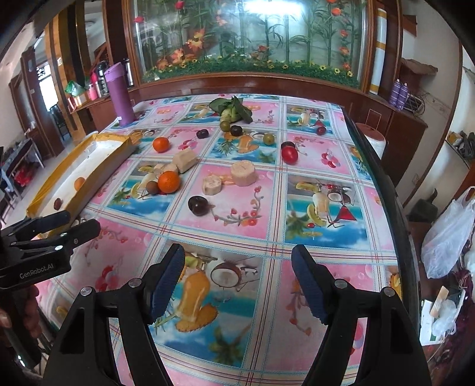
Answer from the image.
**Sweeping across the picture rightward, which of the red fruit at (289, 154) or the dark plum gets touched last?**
The red fruit.

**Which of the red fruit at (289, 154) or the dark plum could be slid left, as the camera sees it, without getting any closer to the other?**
The dark plum.

